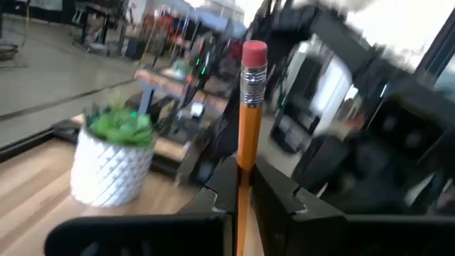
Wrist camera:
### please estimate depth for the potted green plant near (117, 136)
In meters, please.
0.376 meters

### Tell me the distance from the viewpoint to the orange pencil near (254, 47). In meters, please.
0.076 meters

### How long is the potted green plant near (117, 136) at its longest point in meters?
0.184 meters

